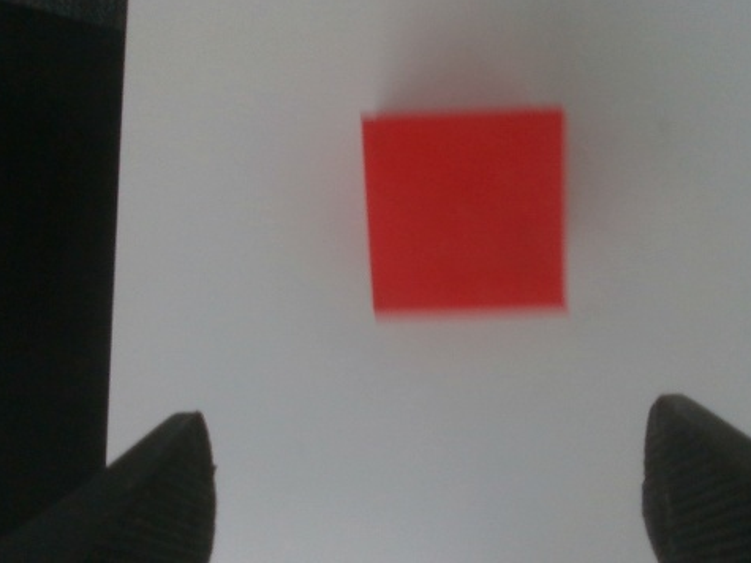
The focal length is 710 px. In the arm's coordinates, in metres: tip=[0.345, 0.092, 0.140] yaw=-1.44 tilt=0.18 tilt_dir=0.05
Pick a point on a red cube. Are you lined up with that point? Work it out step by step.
Red cube: at (465, 170)
Going straight down, the gripper lands at: (419, 310)
Gap right in the image ≈ 0.011 m
Gap up in the image ≈ 0.046 m
Image right, in the arm's axes = (cos(yaw), sin(yaw)) = (cos(-1.44), sin(-1.44)) = (0.130, -0.991)
Image up, in the arm's axes = (-sin(yaw), cos(yaw)) = (0.991, 0.130)
Move = gap right * image right + gap up * image up = 0.011 * (0.130, -0.991) + 0.046 * (0.991, 0.130) = (0.047, -0.005) m
New position = tip + move = (0.345, 0.092) + (0.047, -0.005) = (0.392, 0.087) m
Length of the move = sqrt(0.047^2 + (-0.005)^2) = 0.047 m
Lined up (within 0.02 m)? 0.047 >= 0.02, so no
